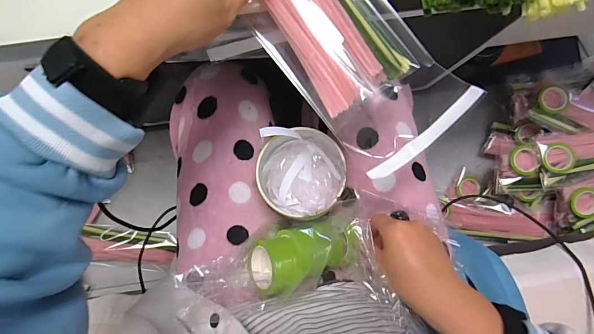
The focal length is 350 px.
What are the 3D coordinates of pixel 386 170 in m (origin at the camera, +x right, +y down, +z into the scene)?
(0.073, 0.003, 0.290)

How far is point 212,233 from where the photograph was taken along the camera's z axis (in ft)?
1.340

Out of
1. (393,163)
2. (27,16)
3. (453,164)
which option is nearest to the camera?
(393,163)

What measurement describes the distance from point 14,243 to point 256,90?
30.8 centimetres

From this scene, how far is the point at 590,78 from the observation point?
77.4 centimetres

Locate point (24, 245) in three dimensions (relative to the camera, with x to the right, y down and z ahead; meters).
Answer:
(-0.159, 0.046, 0.206)

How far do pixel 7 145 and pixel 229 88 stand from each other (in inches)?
10.57

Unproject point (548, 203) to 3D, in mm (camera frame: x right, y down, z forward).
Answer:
(545, 78, 764)

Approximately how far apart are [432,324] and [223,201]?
247 millimetres

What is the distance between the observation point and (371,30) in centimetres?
31.3

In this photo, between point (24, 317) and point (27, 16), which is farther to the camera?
point (27, 16)

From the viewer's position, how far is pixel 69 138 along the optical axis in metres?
0.205

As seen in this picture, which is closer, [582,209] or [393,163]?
[393,163]

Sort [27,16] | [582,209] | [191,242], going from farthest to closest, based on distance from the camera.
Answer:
[582,209] > [191,242] > [27,16]

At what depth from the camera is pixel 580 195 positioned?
0.708 m

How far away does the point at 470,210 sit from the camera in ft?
2.696

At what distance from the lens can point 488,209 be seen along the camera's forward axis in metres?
0.824

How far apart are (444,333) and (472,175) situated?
647 mm

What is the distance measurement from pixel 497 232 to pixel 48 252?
842 millimetres

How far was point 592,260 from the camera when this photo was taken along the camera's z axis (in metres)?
0.524

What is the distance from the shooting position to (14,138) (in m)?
0.190

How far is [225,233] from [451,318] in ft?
0.805

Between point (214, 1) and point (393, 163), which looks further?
point (393, 163)
